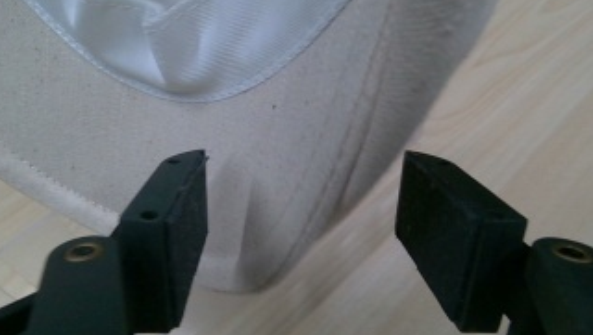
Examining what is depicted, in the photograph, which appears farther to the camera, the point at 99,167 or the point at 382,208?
the point at 382,208

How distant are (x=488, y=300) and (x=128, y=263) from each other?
0.073 metres

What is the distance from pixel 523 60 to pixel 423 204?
0.259 meters

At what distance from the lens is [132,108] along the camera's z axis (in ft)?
0.562

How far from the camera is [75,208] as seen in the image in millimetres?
176

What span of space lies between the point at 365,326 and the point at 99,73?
17.0 centimetres

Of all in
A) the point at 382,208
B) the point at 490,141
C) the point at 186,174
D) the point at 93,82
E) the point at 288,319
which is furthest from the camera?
the point at 490,141

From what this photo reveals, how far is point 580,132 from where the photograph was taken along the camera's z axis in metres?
0.255

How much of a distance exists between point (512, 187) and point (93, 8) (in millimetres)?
234

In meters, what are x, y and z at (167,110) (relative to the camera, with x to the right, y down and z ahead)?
(-0.054, -0.024, 0.168)

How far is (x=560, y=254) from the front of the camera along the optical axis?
0.074m

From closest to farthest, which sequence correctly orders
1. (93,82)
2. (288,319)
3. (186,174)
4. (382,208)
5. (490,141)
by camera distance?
(186,174)
(93,82)
(288,319)
(382,208)
(490,141)

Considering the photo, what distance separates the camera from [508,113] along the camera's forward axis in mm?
271

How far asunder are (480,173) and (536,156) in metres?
0.036

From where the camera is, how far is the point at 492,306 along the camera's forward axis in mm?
84

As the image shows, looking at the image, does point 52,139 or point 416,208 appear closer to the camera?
point 416,208

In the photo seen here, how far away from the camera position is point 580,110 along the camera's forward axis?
26.6 cm

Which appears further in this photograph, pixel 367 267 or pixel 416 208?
pixel 367 267

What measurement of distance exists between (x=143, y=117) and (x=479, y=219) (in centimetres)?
14.0

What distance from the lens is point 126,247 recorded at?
7.5 centimetres

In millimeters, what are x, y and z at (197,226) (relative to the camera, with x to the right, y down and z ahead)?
(-24, 15, 97)

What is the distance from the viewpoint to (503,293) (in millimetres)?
83

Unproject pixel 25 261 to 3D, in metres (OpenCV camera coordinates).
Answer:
(-0.171, 0.060, 0.243)
